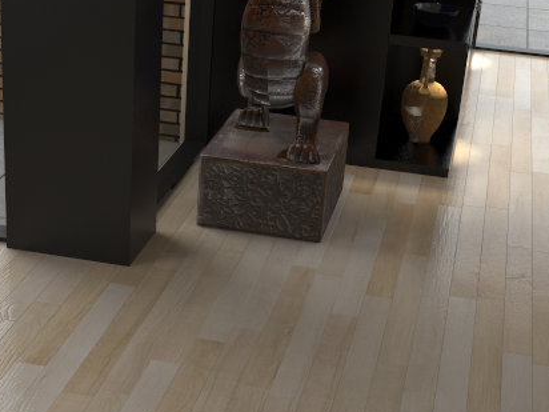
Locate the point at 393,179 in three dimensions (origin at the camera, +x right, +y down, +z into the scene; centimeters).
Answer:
(55, -12, 547)

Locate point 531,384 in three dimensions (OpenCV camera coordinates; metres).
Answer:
(0.82, 0.58, 3.78)

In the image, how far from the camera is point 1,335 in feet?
12.5

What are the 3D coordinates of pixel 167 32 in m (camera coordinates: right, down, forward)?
(-0.45, -0.71, 4.92)

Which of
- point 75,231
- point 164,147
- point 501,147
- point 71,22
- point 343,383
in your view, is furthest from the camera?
point 501,147

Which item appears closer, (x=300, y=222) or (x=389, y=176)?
(x=300, y=222)

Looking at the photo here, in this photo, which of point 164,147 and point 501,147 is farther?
point 501,147

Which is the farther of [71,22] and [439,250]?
[439,250]

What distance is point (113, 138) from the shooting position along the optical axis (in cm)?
420

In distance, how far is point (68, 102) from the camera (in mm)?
4191

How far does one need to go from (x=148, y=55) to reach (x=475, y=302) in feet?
4.87

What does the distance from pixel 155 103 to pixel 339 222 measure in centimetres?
99

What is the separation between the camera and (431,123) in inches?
227

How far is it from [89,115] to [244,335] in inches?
38.2

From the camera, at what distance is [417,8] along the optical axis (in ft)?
18.5

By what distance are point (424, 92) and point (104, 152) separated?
2.02m

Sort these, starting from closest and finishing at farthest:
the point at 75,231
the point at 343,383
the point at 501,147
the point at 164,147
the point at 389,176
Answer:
1. the point at 343,383
2. the point at 75,231
3. the point at 164,147
4. the point at 389,176
5. the point at 501,147

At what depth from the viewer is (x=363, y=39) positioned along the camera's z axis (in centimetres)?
538

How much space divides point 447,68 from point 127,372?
3084mm

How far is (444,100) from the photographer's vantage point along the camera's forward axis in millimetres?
5752

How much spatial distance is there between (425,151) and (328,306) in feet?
5.71

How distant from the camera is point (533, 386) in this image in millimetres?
3772

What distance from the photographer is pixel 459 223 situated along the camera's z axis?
16.5ft
